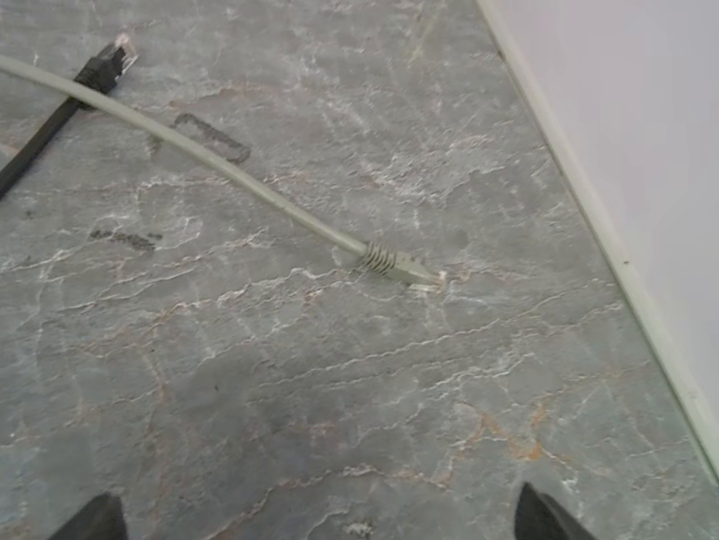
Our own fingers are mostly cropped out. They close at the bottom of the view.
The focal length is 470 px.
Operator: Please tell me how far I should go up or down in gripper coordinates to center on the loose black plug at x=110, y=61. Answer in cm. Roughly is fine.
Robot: 6 up
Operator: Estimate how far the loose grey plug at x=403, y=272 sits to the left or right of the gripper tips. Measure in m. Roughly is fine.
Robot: 0.04 right
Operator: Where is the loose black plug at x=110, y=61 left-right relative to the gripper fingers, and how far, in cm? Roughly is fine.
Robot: 10 left
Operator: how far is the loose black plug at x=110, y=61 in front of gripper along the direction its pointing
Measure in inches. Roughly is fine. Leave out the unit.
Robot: 7
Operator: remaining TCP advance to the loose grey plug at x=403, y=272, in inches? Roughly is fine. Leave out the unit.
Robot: 5
